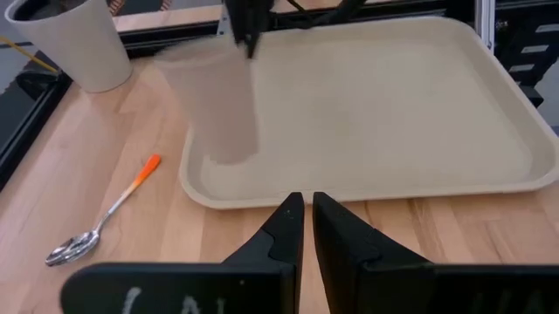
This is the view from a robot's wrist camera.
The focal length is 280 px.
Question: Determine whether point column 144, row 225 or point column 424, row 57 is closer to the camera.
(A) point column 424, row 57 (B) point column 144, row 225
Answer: (B) point column 144, row 225

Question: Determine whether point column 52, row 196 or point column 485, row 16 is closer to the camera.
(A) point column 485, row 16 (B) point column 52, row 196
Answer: (B) point column 52, row 196

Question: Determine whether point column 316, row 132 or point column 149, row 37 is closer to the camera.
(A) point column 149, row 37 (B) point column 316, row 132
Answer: (B) point column 316, row 132

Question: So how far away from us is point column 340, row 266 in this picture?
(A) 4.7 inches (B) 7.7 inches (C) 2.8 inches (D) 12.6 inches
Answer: (C) 2.8 inches

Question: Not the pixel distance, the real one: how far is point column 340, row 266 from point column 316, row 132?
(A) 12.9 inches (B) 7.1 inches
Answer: (A) 12.9 inches

